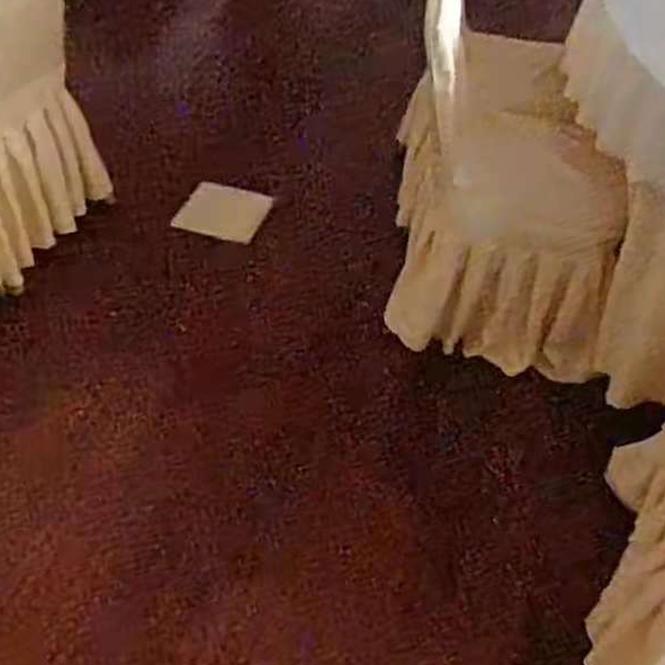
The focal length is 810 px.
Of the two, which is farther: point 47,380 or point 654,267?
point 47,380

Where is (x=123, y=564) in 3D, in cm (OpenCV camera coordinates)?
(-56.6, 62.9, 222.6)

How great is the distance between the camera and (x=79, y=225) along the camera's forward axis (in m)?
2.39

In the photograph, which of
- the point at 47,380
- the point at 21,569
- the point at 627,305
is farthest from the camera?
the point at 47,380

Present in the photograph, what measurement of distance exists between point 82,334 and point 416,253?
98.2 centimetres

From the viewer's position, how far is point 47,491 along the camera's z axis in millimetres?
2144

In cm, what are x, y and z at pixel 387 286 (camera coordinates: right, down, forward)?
(16.0, -13.3, 231.2)

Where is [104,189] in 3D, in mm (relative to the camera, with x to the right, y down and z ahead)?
(-680, -428, 2438)

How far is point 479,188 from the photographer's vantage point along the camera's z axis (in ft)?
6.65

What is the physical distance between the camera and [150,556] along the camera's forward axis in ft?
7.44

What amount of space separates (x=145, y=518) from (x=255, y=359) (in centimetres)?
53.8

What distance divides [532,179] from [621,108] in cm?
31.4

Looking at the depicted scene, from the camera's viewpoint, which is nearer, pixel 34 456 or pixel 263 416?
pixel 34 456

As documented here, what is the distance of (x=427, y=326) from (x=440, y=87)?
2.397 feet

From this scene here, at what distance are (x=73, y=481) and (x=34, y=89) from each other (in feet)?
3.38

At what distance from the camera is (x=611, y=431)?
1.94 metres

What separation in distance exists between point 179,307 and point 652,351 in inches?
52.92

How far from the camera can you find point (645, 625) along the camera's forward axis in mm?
1363

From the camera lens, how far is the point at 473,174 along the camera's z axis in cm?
203.1

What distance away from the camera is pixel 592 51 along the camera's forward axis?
6.148 ft

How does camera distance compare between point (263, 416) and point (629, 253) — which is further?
point (263, 416)

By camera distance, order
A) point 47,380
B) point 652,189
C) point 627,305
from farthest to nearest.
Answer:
point 47,380, point 627,305, point 652,189

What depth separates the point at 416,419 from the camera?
2.24 m
